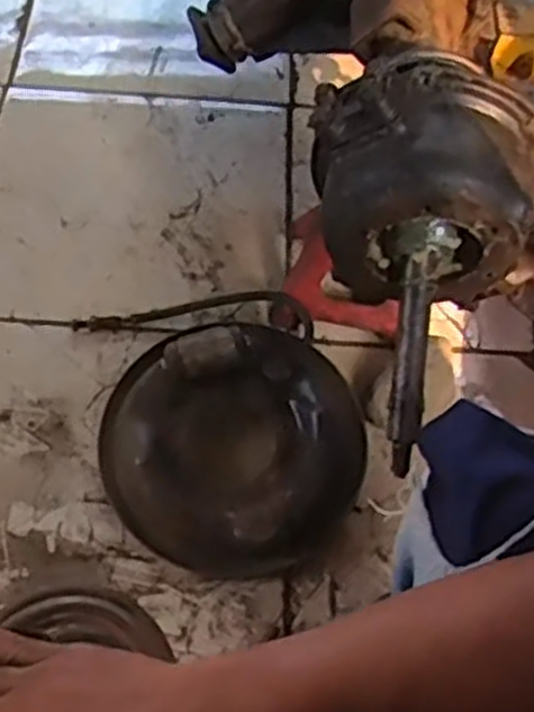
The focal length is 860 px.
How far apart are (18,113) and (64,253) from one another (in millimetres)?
254

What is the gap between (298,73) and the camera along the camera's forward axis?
1.250 m

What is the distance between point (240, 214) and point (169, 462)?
375 mm

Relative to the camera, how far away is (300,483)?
88.5cm

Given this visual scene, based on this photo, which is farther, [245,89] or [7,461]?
[245,89]

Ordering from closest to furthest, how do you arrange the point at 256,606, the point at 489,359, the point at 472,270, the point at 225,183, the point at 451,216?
1. the point at 451,216
2. the point at 472,270
3. the point at 256,606
4. the point at 489,359
5. the point at 225,183

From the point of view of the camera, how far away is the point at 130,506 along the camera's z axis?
0.858 metres

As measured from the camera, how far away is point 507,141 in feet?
2.190

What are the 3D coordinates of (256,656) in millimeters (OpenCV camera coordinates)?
(-5, 135, 384)

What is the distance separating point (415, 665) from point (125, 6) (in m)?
1.190

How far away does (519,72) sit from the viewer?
1115 mm

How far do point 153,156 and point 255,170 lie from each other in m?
0.139

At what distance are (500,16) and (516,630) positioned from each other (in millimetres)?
916

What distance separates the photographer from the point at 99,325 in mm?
994

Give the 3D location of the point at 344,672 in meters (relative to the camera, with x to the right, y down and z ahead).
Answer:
(0.033, 0.137, 0.372)

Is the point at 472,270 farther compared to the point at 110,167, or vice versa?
the point at 110,167

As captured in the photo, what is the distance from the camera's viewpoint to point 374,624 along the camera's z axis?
382mm

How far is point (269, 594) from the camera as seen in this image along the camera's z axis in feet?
2.772

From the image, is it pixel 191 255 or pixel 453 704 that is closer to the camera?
pixel 453 704

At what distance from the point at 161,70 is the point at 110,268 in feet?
1.216

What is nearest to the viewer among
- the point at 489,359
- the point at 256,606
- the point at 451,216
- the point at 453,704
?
the point at 453,704

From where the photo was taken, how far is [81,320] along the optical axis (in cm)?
99.3

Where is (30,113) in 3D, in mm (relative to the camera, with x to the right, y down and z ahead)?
(-330, -338, 1178)
